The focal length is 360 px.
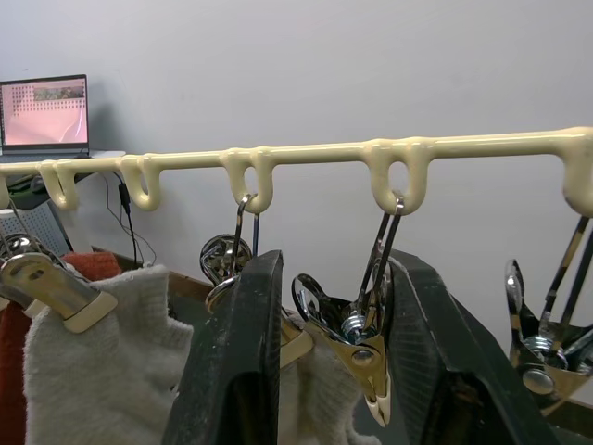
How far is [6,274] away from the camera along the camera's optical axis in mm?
117

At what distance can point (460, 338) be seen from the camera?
0.209ft

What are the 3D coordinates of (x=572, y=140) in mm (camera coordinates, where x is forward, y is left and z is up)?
(83, -63, 18)

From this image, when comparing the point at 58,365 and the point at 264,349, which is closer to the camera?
the point at 264,349

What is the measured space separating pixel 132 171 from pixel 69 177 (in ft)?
0.09

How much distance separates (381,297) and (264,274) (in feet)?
0.10

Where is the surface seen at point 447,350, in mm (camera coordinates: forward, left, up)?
(62, -26, -22)

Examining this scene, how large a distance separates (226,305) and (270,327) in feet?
0.04

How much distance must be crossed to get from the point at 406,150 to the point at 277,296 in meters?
0.05

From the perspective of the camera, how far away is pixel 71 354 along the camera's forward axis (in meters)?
0.12

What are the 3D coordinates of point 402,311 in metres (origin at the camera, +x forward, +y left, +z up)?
(0.079, -0.023, -0.020)

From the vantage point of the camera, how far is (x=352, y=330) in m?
0.10

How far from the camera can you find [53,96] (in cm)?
103.3

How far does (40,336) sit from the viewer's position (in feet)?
0.38

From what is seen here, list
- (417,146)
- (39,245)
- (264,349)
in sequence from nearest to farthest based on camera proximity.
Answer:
(264,349) → (417,146) → (39,245)

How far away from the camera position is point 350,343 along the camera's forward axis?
0.10 metres

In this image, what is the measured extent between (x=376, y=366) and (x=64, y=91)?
122.5 centimetres

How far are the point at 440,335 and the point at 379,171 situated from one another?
0.05 m

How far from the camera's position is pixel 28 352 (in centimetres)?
11.2

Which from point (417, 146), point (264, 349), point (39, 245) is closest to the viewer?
point (264, 349)

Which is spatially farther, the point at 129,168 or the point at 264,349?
the point at 129,168

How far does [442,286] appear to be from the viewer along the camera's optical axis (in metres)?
0.08
